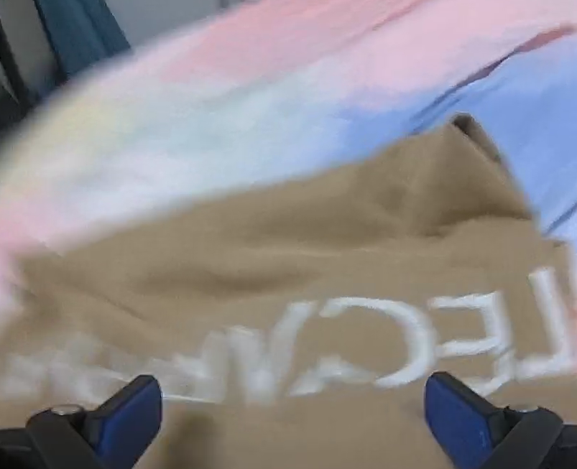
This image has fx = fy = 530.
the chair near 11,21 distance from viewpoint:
121.7 centimetres.
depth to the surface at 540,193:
27.5 centimetres.
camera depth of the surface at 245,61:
52.7 centimetres.
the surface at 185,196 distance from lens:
39.5 centimetres.
